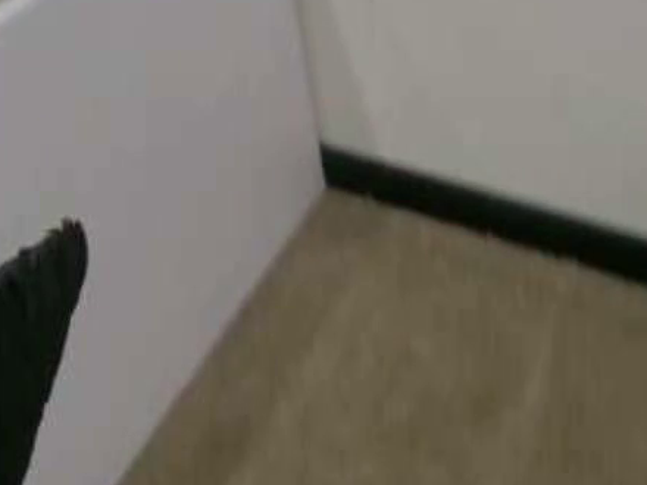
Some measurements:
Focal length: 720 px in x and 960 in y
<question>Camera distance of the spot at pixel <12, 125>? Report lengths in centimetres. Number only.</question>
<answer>60.2</answer>
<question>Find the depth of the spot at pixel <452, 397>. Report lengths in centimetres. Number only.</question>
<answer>78.8</answer>
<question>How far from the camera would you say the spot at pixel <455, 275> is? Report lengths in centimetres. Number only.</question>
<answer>89.3</answer>
